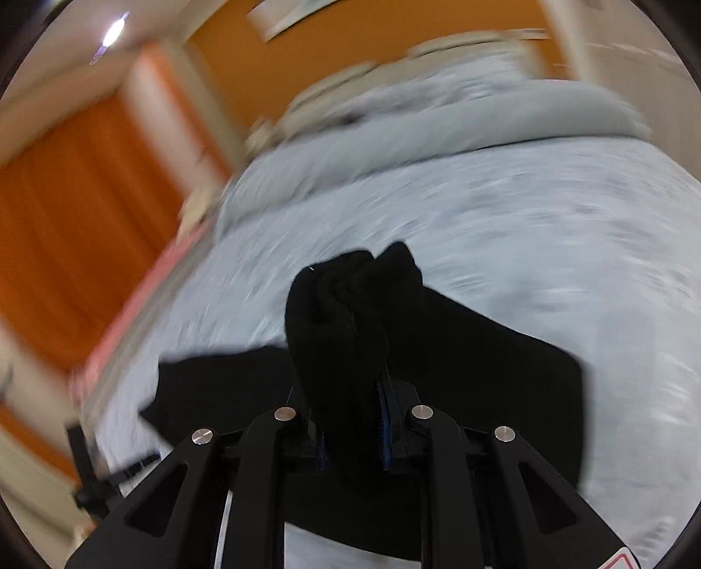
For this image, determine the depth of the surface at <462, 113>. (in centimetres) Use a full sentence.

The camera depth at the surface at <462, 113> is 61.2 cm.

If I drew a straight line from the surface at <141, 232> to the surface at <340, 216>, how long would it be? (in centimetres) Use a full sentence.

Measured in 3D, the distance from the surface at <141, 232> to the surface at <340, 216> is 218.6 cm.

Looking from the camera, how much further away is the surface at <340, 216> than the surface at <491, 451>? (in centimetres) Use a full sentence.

Seen from the camera, the surface at <340, 216> lies further off than the surface at <491, 451> by about 59.4 cm.

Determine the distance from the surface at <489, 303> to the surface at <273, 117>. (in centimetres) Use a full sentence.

As the crow flies, the surface at <489, 303> to the surface at <273, 117> is 230.5 cm.

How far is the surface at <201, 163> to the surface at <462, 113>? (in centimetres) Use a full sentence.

The segment joining the surface at <201, 163> and the surface at <462, 113> has a length of 204.5 cm.

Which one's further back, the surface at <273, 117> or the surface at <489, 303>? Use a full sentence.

Of the surface at <273, 117> and the surface at <489, 303>, the camera is farther from the surface at <273, 117>.

